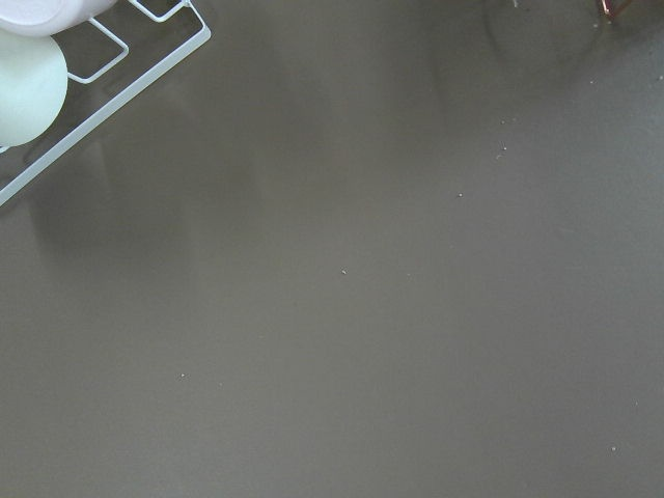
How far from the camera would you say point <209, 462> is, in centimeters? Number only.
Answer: 37.3
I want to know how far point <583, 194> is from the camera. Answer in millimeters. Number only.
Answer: 348
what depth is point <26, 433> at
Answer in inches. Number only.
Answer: 15.1
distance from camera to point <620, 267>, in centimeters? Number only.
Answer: 34.7
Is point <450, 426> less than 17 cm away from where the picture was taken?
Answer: no
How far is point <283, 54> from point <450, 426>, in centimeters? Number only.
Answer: 30.4
